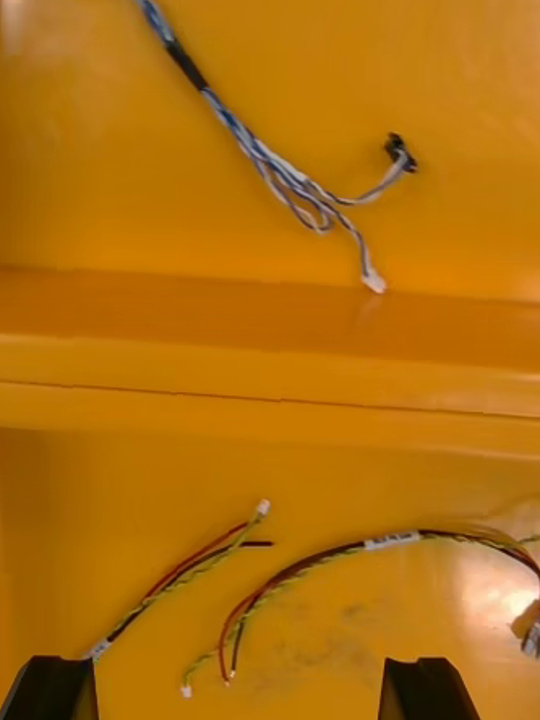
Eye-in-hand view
Question: Does the surface at (x=448, y=359) sit beyond the 9 centimeters mark from the camera? Reply YES or NO.
Answer: YES

Question: How far is the surface at (x=386, y=479) from where the picture was taken (cm)?
Answer: 26.8 centimeters

Question: How far away from the viewer does the surface at (x=231, y=649) sit (cm)?
Answer: 29.9 centimeters

Question: Give me the range from the camera to the surface at (x=185, y=162). In cm, please.
Answer: 22.4 centimeters

